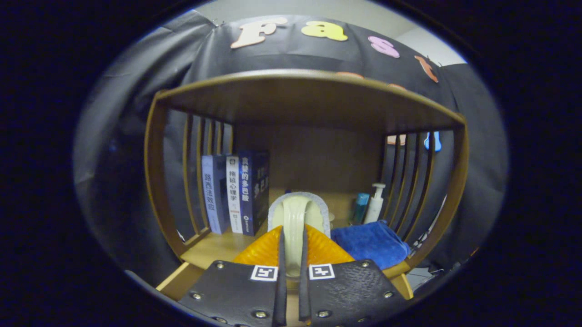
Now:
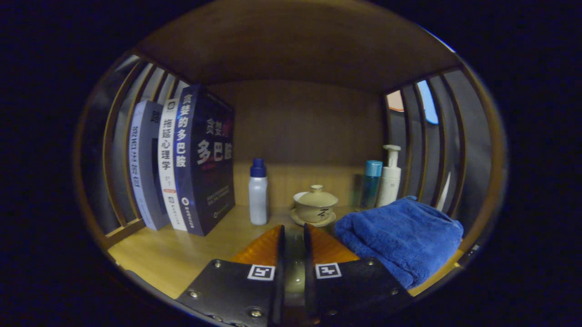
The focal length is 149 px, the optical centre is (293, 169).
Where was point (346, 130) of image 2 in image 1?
[349, 167]
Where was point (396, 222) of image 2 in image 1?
[361, 236]
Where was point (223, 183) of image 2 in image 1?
[263, 203]
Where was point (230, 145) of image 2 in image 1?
[268, 177]
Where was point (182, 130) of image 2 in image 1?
[245, 181]
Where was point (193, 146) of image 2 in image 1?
[252, 189]
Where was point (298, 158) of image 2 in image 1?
[313, 187]
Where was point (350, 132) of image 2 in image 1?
[352, 169]
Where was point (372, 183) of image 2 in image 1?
[360, 207]
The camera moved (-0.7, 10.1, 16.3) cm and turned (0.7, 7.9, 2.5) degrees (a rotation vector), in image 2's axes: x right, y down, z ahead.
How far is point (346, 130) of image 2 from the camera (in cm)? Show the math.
In image 1: (349, 167)
Lens distortion: too large to triangulate
Depth ≈ 33.7 cm
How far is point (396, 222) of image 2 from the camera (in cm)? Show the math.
In image 1: (361, 236)
Lens distortion: too large to triangulate
Depth ≈ 14.5 cm
